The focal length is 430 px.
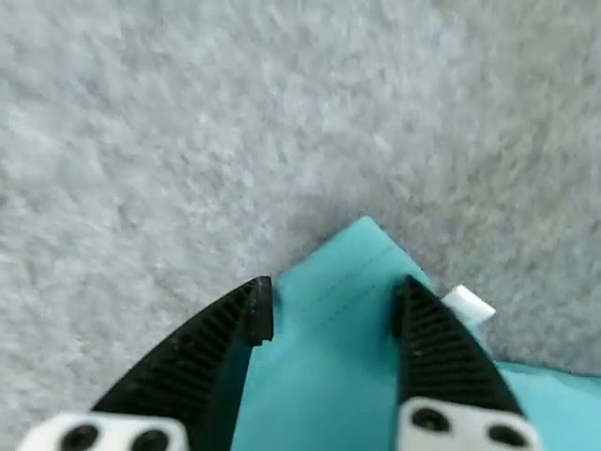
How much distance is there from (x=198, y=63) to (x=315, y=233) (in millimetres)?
61

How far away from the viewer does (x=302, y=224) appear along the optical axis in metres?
0.135

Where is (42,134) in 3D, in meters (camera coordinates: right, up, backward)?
(-0.069, 0.024, -0.120)

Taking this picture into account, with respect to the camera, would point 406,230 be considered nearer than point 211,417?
No

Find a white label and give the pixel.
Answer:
(467, 305)

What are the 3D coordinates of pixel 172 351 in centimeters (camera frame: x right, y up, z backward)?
(-2.6, -2.9, -9.6)

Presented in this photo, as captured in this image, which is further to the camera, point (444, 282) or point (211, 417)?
point (444, 282)

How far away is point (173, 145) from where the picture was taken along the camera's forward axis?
0.406 ft

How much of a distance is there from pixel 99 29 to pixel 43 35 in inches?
0.57

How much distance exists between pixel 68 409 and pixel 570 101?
0.194 metres

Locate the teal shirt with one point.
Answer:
(329,375)

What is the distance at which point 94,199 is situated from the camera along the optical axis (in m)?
0.127

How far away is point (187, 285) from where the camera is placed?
0.456 ft

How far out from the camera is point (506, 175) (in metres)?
0.135

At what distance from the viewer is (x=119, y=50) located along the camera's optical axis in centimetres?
11.4

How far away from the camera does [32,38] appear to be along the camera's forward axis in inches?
4.40

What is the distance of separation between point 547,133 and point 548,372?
8.7 centimetres

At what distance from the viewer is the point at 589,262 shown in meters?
0.152

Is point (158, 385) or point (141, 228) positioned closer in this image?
point (158, 385)
